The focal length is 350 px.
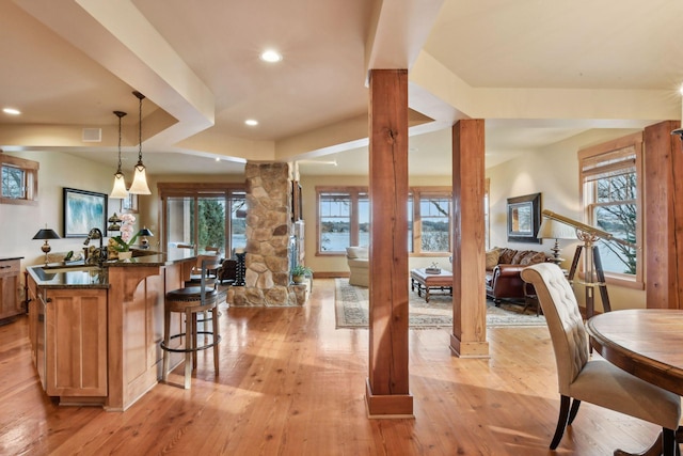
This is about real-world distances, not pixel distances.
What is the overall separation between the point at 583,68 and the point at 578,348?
7.41ft

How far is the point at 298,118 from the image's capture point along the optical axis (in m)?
4.09

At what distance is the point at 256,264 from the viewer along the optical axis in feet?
17.6

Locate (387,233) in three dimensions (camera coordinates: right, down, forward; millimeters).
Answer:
(309, 36, 2303)

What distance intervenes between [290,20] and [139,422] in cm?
269

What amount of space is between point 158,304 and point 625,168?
544 cm

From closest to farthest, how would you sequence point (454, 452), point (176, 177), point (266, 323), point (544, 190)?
point (454, 452)
point (266, 323)
point (544, 190)
point (176, 177)

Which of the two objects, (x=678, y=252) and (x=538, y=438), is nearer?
(x=538, y=438)

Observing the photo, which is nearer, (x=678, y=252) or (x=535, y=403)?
(x=535, y=403)

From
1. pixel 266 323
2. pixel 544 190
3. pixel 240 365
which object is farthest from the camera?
pixel 544 190

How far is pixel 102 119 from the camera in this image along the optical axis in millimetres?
4039

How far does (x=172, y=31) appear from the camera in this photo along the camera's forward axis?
2.28m

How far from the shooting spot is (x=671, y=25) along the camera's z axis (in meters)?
2.20

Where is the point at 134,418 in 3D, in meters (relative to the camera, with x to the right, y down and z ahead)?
(-1.33, 1.22, 2.22)

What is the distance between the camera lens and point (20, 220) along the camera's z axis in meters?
4.98

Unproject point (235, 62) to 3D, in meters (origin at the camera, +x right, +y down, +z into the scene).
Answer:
(-0.84, -1.30, 2.72)

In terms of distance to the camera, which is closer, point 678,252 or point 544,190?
point 678,252

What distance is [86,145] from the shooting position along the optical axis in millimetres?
4262

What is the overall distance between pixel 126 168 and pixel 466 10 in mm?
7491

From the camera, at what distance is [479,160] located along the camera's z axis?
3.25 m

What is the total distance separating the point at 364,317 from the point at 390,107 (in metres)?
3.08

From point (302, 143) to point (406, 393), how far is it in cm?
353

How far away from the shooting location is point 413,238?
872cm
